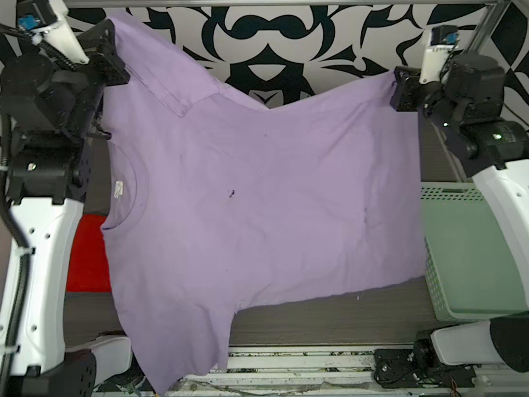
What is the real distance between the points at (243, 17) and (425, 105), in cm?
60.9
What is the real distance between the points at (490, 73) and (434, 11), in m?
0.636
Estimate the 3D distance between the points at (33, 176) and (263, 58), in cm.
80.9
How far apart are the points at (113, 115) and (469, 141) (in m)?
0.540
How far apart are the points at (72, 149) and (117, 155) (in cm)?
18.2
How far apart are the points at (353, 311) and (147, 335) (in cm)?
45.5
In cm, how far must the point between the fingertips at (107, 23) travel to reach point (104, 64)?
10.8
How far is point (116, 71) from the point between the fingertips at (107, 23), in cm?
11.2
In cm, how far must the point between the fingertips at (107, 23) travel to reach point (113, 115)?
14.6
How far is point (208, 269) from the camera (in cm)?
65.6
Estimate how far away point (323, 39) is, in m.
1.078
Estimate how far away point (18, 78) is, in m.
0.395
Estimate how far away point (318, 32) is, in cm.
105.5
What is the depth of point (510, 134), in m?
0.478
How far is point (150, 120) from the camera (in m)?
0.605
